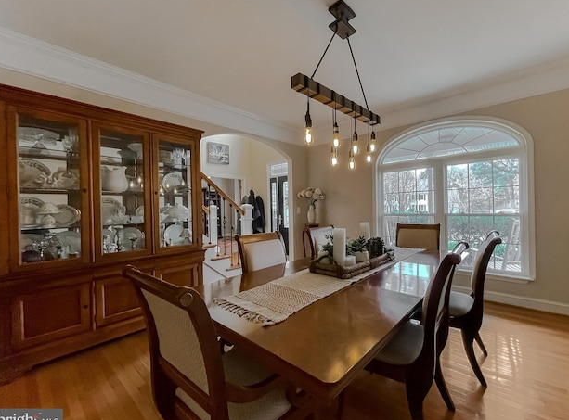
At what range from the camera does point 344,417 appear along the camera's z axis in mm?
1477

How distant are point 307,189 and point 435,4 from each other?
10.1ft

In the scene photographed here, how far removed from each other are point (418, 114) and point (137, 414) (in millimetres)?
4215

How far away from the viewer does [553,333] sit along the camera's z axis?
2303 mm

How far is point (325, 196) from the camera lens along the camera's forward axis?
180 inches

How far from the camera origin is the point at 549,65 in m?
2.60

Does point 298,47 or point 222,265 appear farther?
point 222,265

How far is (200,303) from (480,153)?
375 cm

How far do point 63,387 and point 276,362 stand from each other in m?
1.89

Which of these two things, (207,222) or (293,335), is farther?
(207,222)

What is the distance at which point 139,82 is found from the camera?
2.74m

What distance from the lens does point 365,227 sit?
2.28 m

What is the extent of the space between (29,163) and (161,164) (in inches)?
38.6

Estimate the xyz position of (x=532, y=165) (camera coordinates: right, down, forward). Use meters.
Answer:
(2.74, -0.49, 2.80)

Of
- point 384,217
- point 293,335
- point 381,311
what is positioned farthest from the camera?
point 384,217

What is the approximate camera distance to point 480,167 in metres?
3.19

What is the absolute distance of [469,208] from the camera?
10.8 ft

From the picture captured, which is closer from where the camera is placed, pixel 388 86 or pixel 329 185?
pixel 388 86

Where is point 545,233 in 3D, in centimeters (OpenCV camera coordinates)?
(284, 26, 274)

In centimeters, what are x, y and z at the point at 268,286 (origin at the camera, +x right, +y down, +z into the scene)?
(-9, 47, 157)

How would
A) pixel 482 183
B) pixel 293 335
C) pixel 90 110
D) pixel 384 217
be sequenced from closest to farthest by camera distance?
pixel 293 335, pixel 90 110, pixel 482 183, pixel 384 217

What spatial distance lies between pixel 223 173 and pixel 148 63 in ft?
14.0

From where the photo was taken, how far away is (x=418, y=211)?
366 centimetres
